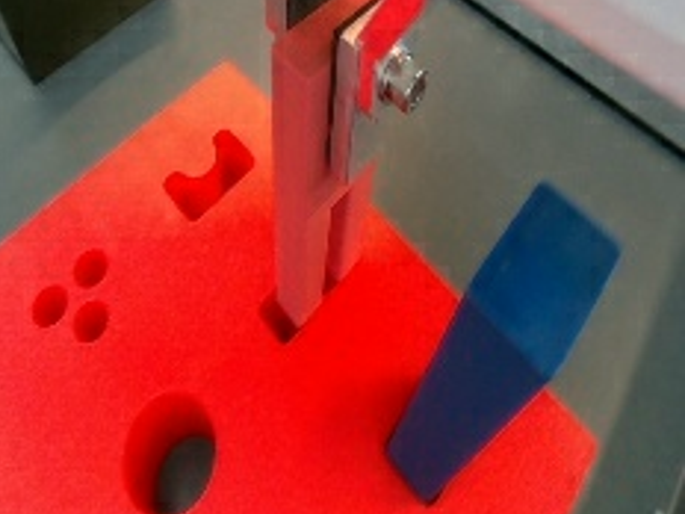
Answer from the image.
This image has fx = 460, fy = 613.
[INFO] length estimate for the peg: 0.10 m
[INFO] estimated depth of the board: 0.18 m
